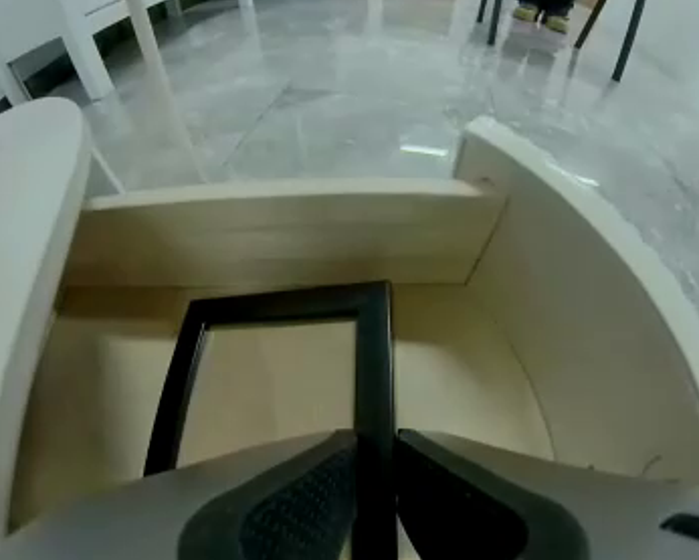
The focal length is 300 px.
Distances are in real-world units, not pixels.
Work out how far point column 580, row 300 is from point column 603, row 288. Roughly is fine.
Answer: about 1 cm
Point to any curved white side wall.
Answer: column 611, row 304
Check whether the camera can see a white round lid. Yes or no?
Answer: no
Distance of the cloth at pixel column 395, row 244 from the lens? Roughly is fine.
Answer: not in this picture
